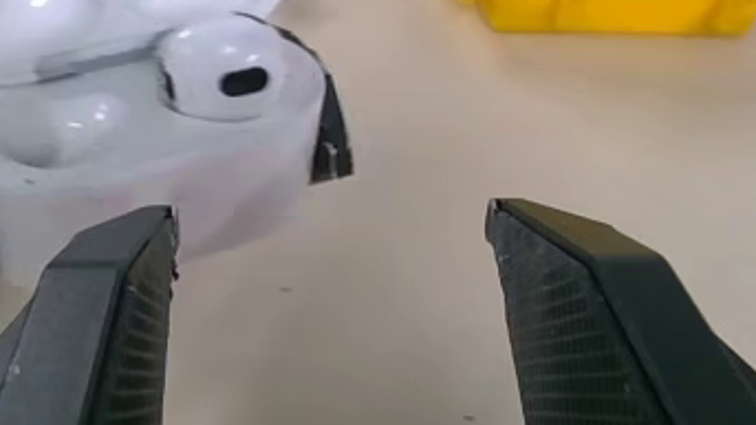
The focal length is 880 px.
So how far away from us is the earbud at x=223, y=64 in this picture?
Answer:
14 centimeters
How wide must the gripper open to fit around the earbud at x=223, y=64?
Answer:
2 centimeters
